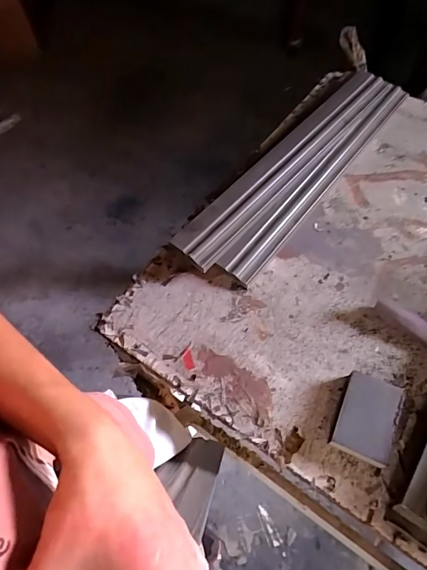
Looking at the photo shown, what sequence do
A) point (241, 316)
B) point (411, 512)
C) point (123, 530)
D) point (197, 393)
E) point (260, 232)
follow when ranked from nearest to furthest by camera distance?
point (123, 530)
point (411, 512)
point (197, 393)
point (241, 316)
point (260, 232)

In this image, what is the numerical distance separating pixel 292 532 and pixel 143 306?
3.213 feet

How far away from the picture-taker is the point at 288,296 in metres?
0.620

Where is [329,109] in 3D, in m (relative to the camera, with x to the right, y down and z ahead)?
(0.237, -0.359, 0.793)

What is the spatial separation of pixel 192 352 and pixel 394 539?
330 mm

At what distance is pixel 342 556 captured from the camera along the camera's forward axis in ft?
3.731

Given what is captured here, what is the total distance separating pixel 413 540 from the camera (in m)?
0.441

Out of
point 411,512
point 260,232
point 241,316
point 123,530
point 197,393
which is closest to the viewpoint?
point 123,530

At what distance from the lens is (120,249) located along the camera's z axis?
6.161 feet

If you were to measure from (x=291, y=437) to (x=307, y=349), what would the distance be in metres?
0.127

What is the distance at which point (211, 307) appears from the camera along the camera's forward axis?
2.022ft

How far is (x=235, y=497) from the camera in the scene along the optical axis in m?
1.234

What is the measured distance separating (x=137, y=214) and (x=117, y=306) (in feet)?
4.814

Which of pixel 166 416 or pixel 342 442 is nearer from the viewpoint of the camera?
pixel 342 442

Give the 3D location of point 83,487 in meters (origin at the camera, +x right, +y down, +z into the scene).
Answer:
(-0.072, 0.112, 0.215)

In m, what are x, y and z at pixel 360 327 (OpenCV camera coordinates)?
(0.221, 0.064, 0.585)

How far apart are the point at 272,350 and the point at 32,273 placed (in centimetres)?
158.6

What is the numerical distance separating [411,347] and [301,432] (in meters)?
0.208

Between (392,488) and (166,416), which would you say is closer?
(392,488)

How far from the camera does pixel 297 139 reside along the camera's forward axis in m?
0.751

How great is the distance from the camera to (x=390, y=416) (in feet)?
1.608

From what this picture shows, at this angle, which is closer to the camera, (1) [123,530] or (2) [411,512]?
(1) [123,530]

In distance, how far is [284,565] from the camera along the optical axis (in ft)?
3.780
